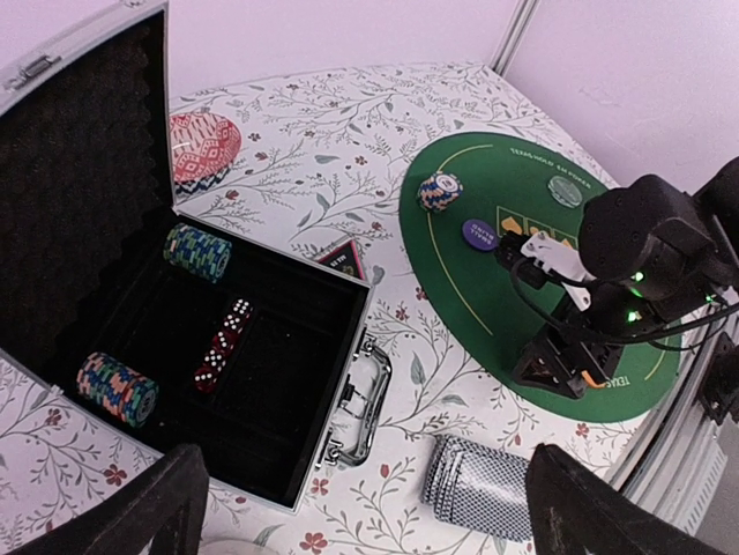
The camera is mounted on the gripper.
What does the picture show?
A robot gripper is over a green poker mat beside an open black case holding poker chips and red dice.

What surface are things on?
A white floral-patterned tablecloth

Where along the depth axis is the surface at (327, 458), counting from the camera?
approximately 28.1 cm

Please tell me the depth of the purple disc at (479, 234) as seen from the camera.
approximately 45.8 cm

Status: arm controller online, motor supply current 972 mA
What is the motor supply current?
The motor supply current is 972 mA.

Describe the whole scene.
An open black case with a metal handle sits on a floral cloth, with stacks of chips and a row of red dice inside. To the right is a green Texas Hold'em mat with chips and a purple disc, and a black robot gripper reaches over it. A silvery textured object and a red patterned item are also on the cloth.

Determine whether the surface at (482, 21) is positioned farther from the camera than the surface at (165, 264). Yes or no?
yes

